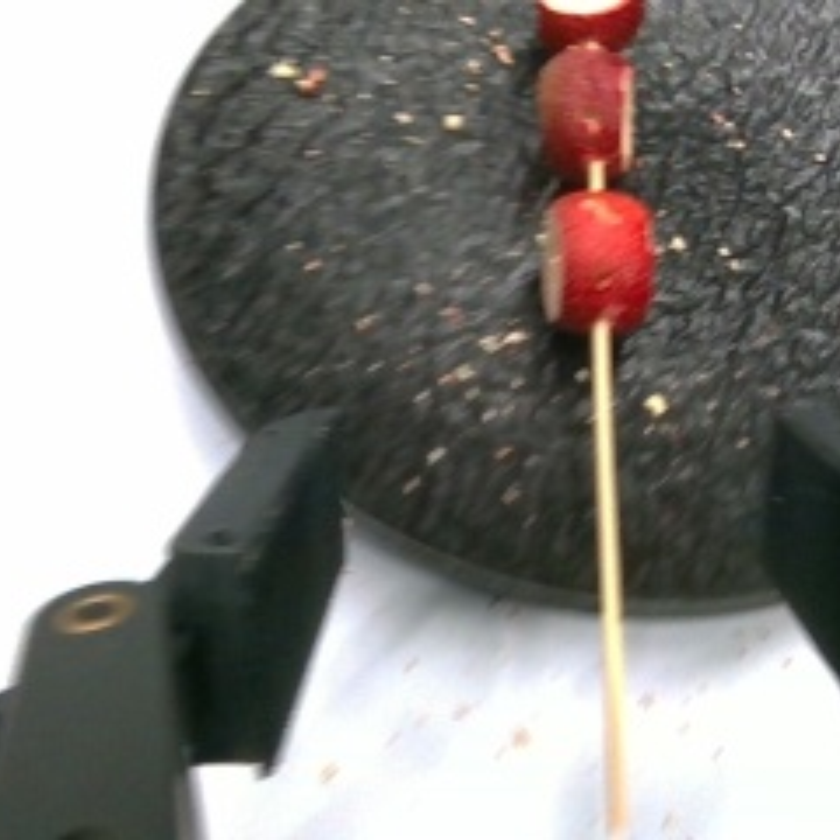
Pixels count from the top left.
estimated width of the red fruit slice located at (600, 222):
2.2cm
depth of the stick located at (610, 530):
14.2cm
